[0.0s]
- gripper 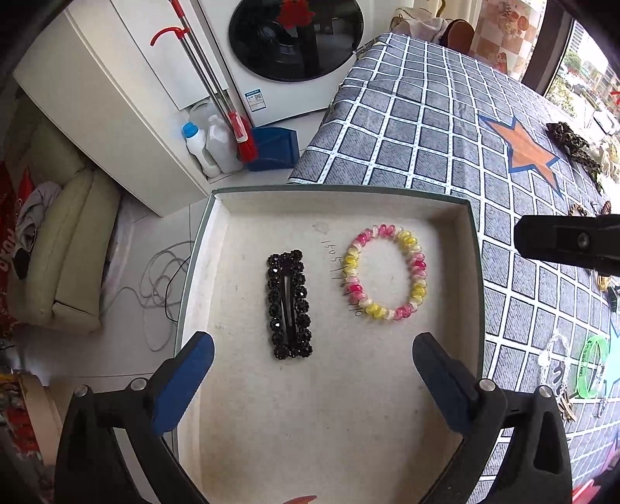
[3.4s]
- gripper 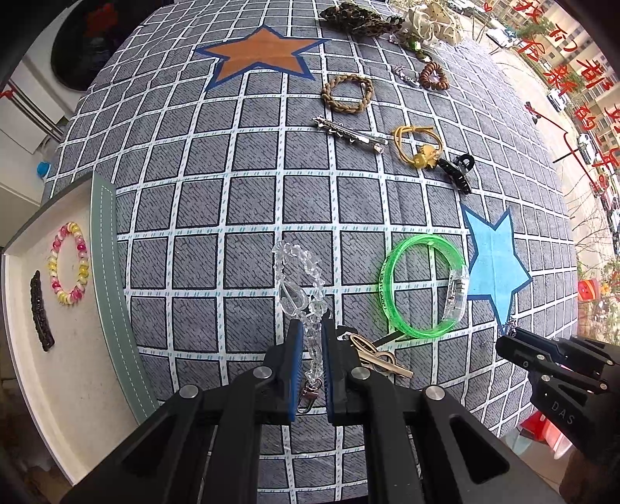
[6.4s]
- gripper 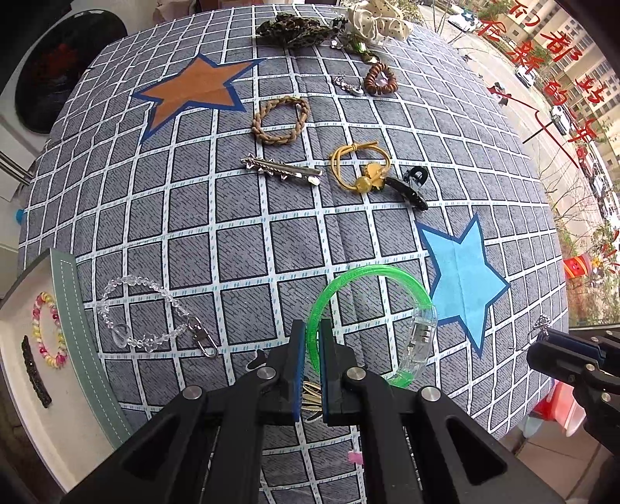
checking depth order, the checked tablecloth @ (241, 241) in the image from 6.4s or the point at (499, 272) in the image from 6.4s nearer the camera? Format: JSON {"result": "checked tablecloth @ (241, 241) in the image from 6.4s"}
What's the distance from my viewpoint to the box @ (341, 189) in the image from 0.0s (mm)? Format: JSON {"result_mm": 175}
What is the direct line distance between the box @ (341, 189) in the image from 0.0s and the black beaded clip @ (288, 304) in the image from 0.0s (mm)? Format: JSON {"result_mm": 95}
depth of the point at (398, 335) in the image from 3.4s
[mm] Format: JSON {"result_mm": 164}
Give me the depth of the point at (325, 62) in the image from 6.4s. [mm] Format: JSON {"result_mm": 215}
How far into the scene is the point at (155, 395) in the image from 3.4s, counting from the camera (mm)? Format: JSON {"result_mm": 135}
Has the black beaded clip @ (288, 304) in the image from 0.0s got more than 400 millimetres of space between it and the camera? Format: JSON {"result": false}
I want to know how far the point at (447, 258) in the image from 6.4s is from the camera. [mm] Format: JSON {"result_mm": 187}
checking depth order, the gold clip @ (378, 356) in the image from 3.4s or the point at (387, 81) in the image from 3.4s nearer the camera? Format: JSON {"result": "gold clip @ (378, 356) in the image from 3.4s"}
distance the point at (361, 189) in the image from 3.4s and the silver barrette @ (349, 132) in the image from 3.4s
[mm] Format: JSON {"result_mm": 53}
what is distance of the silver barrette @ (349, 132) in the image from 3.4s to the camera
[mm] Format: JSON {"result_mm": 175}
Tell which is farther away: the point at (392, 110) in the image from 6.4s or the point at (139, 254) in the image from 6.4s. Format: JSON {"result": "point at (392, 110) in the image from 6.4s"}
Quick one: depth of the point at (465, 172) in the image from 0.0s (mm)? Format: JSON {"result_mm": 200}
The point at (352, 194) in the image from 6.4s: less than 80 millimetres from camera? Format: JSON {"result": false}
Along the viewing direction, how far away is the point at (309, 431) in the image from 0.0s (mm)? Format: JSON {"result_mm": 148}
